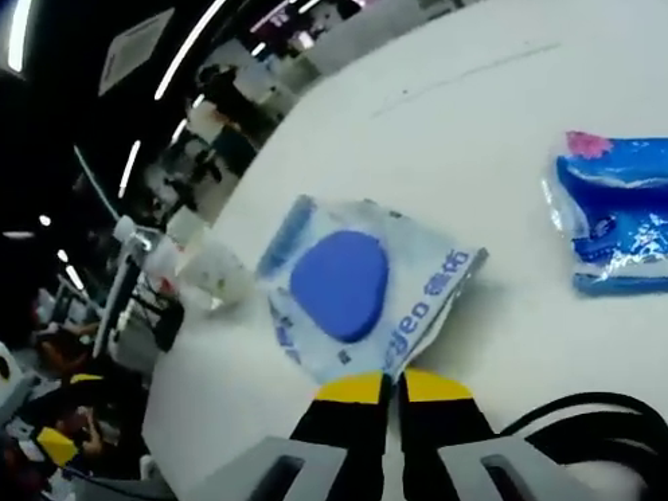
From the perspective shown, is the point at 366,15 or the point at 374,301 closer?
the point at 374,301

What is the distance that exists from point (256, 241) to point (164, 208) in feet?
15.046

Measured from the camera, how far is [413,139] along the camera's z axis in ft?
0.883

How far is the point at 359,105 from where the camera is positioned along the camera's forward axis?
45.7 cm

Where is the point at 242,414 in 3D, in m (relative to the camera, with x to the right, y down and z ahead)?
(-0.086, 0.142, 0.212)

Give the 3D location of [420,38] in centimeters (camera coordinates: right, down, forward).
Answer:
(19.4, -54.7, 55.7)

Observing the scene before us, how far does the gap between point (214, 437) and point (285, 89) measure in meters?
2.953

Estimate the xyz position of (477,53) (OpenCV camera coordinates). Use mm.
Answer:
(196, -292, 302)

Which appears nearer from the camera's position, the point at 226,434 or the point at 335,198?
the point at 226,434

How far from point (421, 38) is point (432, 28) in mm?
80

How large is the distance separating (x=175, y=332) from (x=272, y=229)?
282 millimetres

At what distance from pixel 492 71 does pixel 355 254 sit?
0.902ft

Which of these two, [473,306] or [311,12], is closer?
[473,306]

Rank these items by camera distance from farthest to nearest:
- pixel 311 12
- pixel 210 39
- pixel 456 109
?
pixel 210 39, pixel 311 12, pixel 456 109

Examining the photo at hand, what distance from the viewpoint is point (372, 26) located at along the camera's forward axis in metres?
0.776

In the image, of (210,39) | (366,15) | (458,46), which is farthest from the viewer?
(210,39)

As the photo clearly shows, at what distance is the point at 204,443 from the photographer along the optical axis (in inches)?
8.91

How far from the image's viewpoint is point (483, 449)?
0.171ft

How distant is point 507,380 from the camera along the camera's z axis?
0.330 ft

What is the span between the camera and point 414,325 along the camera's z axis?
0.421 feet

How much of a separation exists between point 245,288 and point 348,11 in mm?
2636

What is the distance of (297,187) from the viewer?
40.4 cm

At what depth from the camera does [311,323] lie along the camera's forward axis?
0.659 feet
